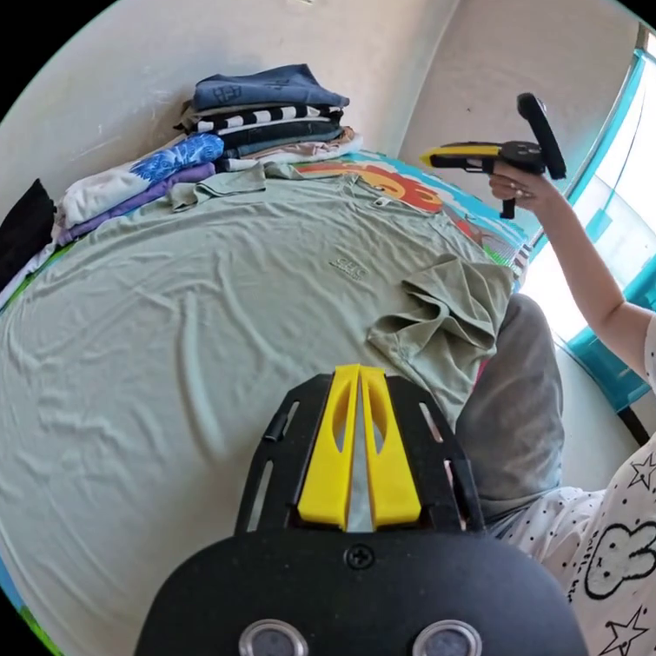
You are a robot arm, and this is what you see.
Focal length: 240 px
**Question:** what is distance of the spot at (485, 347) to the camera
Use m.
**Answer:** 0.29 m

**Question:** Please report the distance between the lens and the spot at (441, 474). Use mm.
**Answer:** 59 mm

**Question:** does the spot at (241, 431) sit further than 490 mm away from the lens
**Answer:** no

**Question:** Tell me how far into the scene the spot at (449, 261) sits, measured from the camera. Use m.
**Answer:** 0.38 m

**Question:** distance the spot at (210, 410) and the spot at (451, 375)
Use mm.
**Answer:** 274 mm

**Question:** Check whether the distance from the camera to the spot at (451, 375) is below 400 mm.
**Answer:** yes

